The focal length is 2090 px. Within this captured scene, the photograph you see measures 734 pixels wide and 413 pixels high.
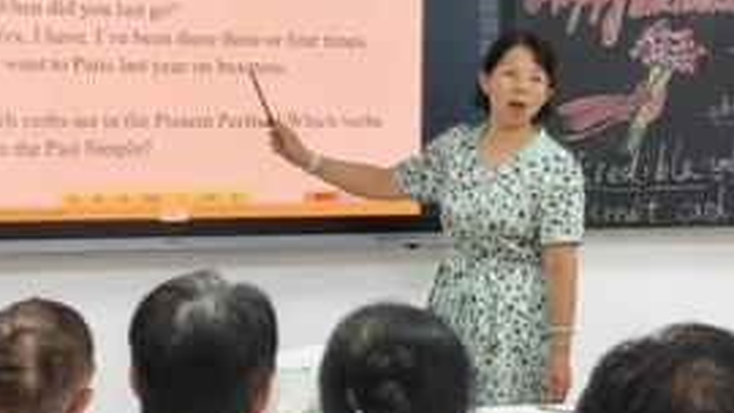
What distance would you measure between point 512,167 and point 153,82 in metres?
0.97

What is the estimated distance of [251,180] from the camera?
558 cm

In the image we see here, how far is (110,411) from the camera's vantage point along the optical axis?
18.3ft

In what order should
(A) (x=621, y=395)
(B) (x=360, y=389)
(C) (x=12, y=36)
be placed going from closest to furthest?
(A) (x=621, y=395) < (B) (x=360, y=389) < (C) (x=12, y=36)

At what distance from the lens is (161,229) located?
5499 mm

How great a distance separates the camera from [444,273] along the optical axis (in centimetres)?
537

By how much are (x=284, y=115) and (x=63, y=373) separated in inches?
96.2

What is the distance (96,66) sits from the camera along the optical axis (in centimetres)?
540

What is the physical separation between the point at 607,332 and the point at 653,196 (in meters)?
0.42

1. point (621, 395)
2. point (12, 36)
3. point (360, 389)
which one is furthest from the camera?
point (12, 36)

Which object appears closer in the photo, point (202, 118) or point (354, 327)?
point (354, 327)

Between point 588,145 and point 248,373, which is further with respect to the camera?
point 588,145

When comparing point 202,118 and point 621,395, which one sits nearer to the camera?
point 621,395

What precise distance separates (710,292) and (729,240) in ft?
0.54

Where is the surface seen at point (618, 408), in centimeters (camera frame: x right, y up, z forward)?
(19, -15, 159)

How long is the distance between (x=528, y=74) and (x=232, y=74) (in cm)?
82

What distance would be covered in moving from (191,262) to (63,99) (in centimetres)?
57

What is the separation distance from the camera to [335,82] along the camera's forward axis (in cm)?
566

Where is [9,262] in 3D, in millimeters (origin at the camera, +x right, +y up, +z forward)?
(-924, -145, 5417)

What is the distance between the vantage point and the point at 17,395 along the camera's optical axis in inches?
126

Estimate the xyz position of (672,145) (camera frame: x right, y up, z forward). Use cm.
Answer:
(88, 18, 603)

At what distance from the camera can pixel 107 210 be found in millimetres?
5441

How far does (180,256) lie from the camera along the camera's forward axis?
18.4ft
